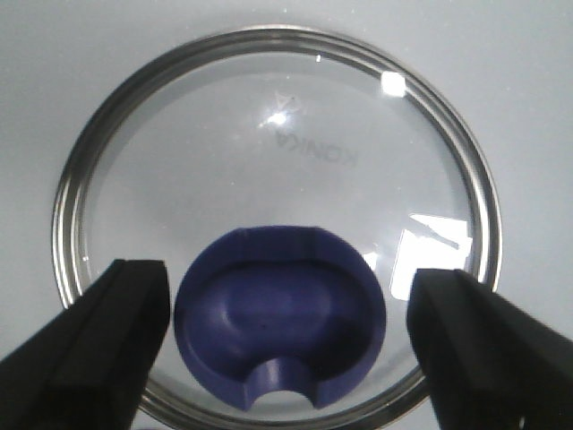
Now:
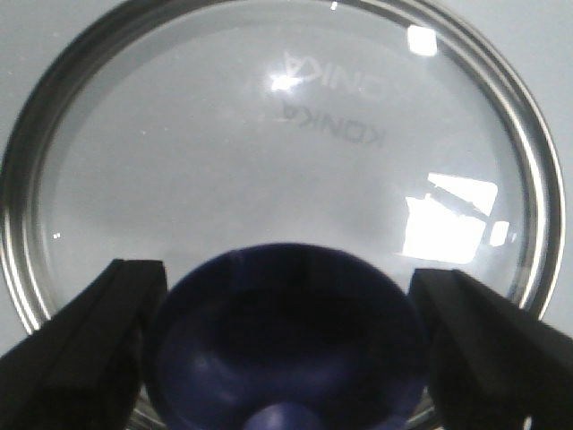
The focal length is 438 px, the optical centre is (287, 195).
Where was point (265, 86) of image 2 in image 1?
[261, 118]
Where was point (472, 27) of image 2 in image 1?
[421, 73]
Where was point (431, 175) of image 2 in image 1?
[396, 189]
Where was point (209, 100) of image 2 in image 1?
[218, 131]
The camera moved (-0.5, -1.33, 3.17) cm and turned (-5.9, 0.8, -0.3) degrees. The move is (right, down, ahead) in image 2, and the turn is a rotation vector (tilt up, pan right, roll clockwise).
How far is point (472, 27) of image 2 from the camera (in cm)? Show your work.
In image 1: (421, 73)
Lens distortion: small
Corrected for the turn = (421, 73) rotated by (5.9, -0.8, 0.3) degrees = (420, 24)
Disparity in x = 420 − 472 = -52 px
Pixels from centre = 420 − 287 = 133 px
Depth = (focal length × move right − pixels from centre × move ahead) / disparity = (438 × (-0.5) − 133 × 3.17) / (-52) = (-219 − 421.61) / (-52) = -640.61 / (-52) = 12.3 cm
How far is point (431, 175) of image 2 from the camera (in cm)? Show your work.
In image 1: (396, 189)
Lens distortion: small
Corrected for the turn = (396, 189) rotated by (5.9, -0.8, 0.3) degrees = (390, 144)
Disparity in x = 390 − 431 = -41 px
Pixels from centre = 390 − 287 = 103 px
Depth = (focal length × move right − pixels from centre × move ahead) / disparity = (438 × (-0.5) − 103 × 3.17) / (-41) = (-219 − 326.51) / (-41) = -545.51 / (-41) = 13.3 cm
